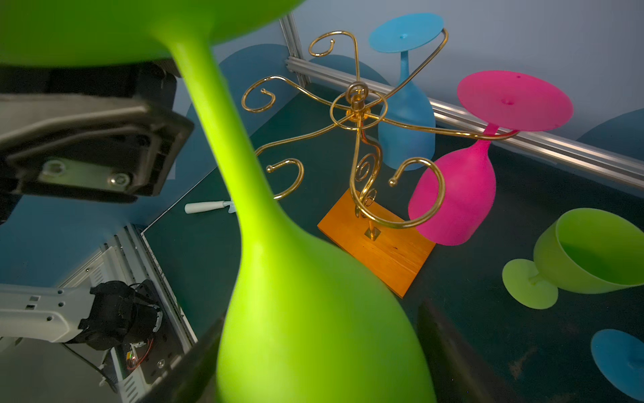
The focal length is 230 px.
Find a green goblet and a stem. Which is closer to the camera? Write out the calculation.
Green goblet: at (589, 251), depth ≈ 29.7 cm
Stem: at (224, 147), depth ≈ 6.2 cm
Compare the depths: 6.2 < 29.7
Answer: stem
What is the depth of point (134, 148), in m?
0.103
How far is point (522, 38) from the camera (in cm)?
39.1
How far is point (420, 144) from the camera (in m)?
0.320
